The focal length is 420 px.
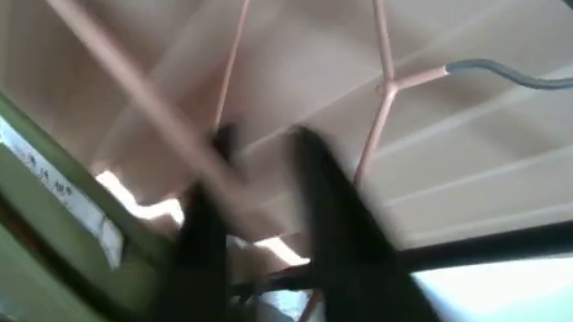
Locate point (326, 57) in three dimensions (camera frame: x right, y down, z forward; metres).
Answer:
(0.048, -0.128, 0.526)

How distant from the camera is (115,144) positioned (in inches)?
33.58

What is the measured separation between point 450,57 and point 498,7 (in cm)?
7.9

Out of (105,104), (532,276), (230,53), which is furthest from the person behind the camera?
(532,276)

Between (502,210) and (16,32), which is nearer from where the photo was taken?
(16,32)

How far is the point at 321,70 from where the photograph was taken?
0.546 meters

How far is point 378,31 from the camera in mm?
477

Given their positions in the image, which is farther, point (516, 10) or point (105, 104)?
point (105, 104)

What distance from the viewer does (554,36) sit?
1.503 feet

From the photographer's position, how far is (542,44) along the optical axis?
1.537 ft

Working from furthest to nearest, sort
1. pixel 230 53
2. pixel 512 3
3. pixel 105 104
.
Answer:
pixel 105 104
pixel 230 53
pixel 512 3

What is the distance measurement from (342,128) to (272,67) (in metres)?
0.164

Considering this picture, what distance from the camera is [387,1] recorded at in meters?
0.441

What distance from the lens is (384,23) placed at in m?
0.467

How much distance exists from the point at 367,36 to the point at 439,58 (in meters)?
0.088

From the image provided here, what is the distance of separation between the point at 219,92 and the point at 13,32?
1.053 feet

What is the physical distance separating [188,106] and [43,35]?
0.240 m

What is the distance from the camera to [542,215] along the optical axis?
2.742 ft

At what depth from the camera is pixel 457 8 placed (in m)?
0.438

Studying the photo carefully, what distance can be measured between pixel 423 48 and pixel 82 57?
50.0 cm

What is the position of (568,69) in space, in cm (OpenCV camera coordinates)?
(30.8, -10.2, 49.7)

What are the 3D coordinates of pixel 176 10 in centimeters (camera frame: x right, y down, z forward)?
(-13.3, -18.1, 49.2)

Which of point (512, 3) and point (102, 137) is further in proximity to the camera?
point (102, 137)
